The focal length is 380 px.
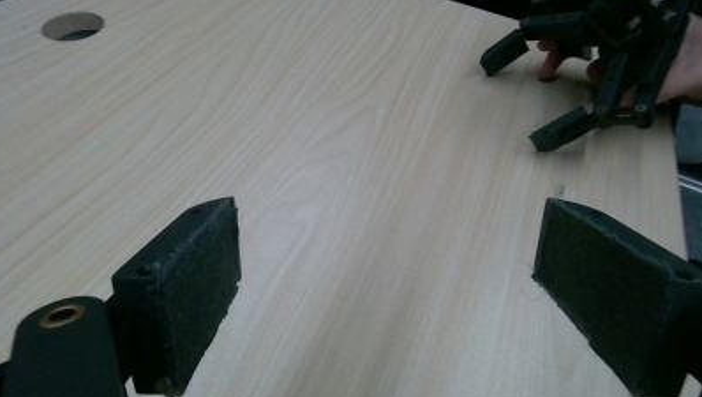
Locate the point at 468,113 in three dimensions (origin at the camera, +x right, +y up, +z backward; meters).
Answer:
(0.097, 0.070, -0.314)

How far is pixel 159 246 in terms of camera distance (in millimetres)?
71

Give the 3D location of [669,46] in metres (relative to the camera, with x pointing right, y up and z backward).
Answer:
(0.208, 0.099, -0.245)

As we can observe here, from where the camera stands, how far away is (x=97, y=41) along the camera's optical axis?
0.33 metres

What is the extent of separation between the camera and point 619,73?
256mm

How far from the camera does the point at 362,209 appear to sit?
248 millimetres

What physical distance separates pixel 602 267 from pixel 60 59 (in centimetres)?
39.7

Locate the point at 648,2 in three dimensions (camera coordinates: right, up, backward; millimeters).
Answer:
(176, 116, -221)

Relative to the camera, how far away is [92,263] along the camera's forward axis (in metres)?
0.21

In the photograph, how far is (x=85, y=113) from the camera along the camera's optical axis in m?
0.28

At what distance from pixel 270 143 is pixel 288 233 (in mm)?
77

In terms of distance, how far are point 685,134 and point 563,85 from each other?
1.37 m

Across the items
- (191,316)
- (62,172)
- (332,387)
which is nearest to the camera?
(191,316)

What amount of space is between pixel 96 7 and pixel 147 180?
0.23 m

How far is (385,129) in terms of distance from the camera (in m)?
0.29

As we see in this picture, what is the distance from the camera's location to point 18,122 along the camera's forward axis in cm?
26.9

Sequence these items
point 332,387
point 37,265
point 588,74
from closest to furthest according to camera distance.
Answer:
1. point 332,387
2. point 37,265
3. point 588,74

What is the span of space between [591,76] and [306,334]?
0.33 m

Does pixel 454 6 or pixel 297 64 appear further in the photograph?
pixel 454 6

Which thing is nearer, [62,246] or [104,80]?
[62,246]

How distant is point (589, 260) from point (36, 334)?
0.324 feet

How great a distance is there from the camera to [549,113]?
322 millimetres

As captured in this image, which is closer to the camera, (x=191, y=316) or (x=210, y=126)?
(x=191, y=316)
